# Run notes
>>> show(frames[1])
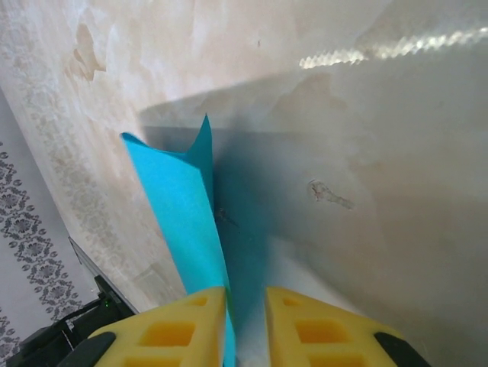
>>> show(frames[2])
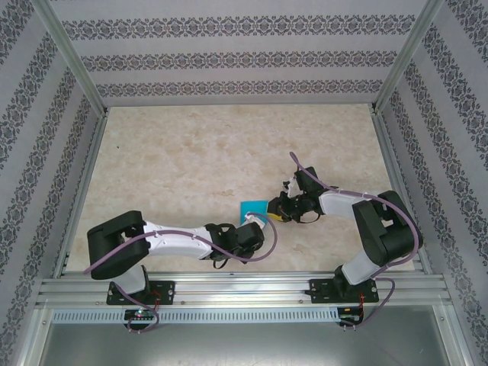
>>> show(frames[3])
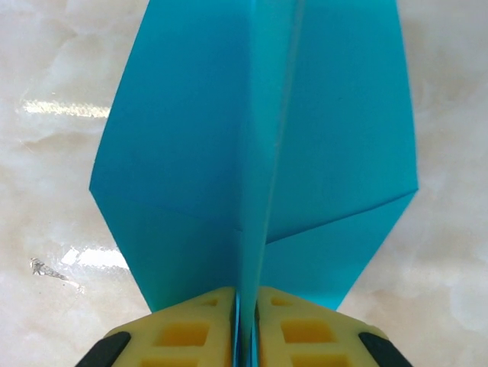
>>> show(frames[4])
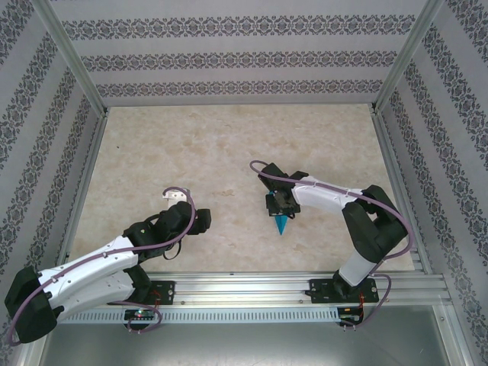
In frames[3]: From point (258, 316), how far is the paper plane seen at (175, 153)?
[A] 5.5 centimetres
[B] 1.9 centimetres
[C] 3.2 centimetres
A
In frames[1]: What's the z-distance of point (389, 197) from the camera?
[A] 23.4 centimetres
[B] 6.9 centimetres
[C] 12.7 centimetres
B
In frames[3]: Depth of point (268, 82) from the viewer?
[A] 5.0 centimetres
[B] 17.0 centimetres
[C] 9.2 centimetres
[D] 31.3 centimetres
C
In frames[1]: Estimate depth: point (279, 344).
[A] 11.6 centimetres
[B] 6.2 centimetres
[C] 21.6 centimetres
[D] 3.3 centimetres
B
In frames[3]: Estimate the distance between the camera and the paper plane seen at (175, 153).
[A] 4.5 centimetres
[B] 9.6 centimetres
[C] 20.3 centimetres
B
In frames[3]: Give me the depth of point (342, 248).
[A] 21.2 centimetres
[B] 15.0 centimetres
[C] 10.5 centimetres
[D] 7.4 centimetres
C
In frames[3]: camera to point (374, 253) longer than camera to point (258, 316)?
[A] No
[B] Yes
B
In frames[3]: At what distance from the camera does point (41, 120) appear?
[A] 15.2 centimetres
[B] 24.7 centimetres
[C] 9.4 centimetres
C
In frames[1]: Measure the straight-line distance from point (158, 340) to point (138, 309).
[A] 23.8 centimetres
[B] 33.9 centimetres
B
